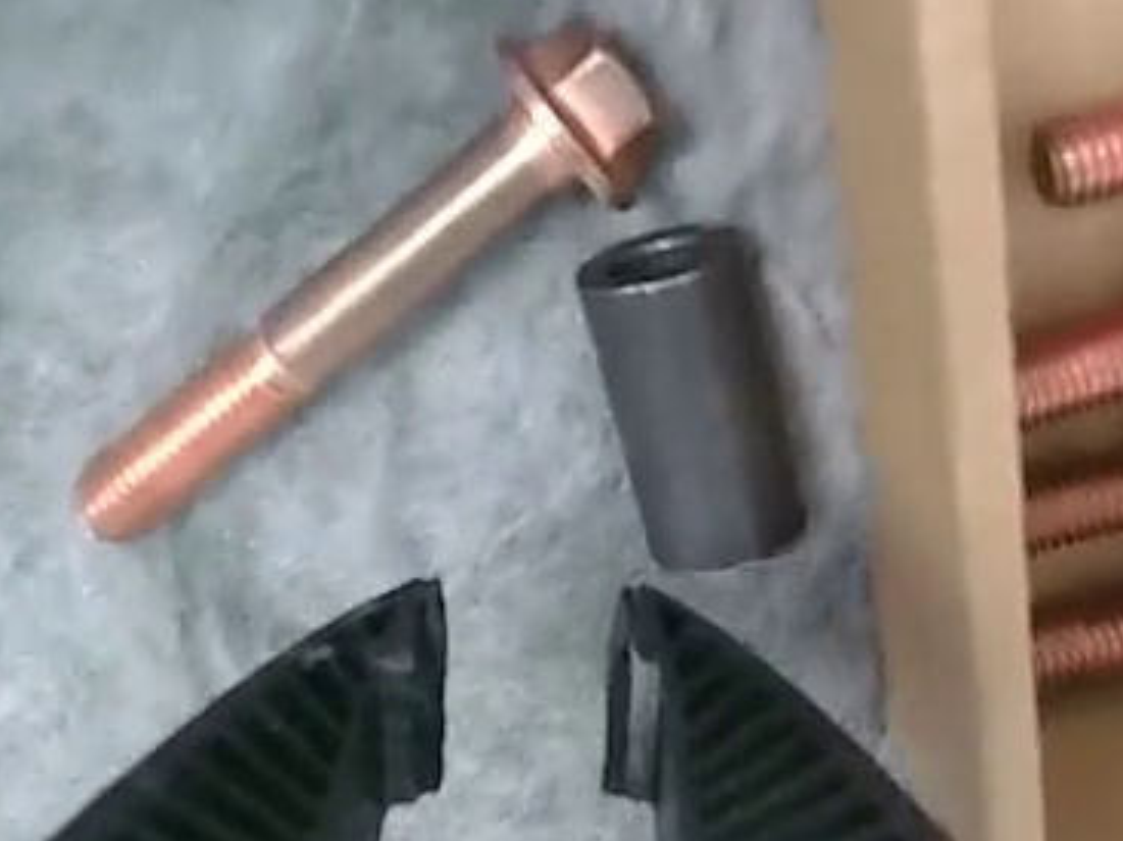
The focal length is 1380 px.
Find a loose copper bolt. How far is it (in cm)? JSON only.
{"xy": [380, 285], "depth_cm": 13.9}
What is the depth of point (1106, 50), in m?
0.15
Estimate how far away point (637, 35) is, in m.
0.14
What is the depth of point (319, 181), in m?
0.14
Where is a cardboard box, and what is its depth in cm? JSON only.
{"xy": [916, 285], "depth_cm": 12.1}
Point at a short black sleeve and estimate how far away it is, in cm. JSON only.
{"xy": [693, 392], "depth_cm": 14.0}
